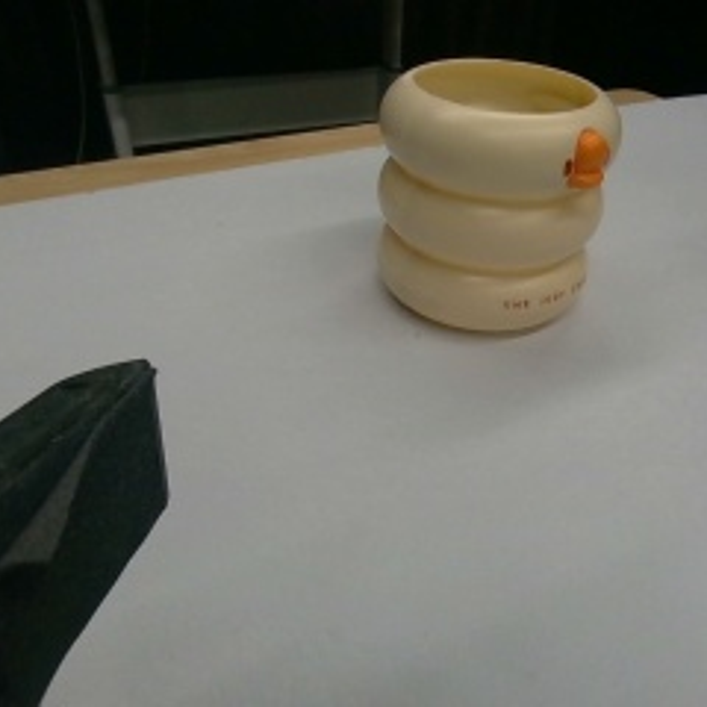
What's the actual width across the cup at (499,190) in cm?
=> 9.6 cm
depth from camera for the cup at (499,190)
Use cm.
=> 24.6 cm
